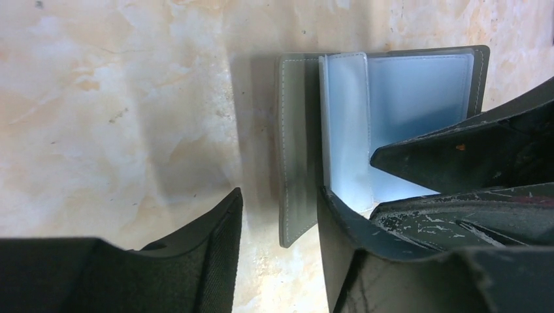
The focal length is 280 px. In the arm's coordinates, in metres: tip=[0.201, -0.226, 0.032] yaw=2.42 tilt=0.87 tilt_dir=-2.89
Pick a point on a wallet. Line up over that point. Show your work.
Wallet: pixel (362, 101)
Spot straight below the gripper: (281, 193)
Error right in the image ≈ 0.051 m
Error up in the image ≈ 0.048 m
Image right, in the arm's axes = (cos(yaw), sin(yaw)) = (cos(2.42), sin(2.42)) = (-0.751, 0.661)
Image up, in the arm's axes = (-sin(yaw), cos(yaw)) = (-0.661, -0.751)
Move = error right · image right + error up · image up = 0.051 · (-0.751, 0.661) + 0.048 · (-0.661, -0.751) = (-0.070, -0.002) m
Goal = tip + move = (0.201, -0.226) + (-0.070, -0.002) = (0.131, -0.228) m
Length of the move = √((-0.070)² + (-0.002)²) = 0.070 m
Lined up to begin with (within 0.02 m)? 0.070 ≥ 0.02, so no
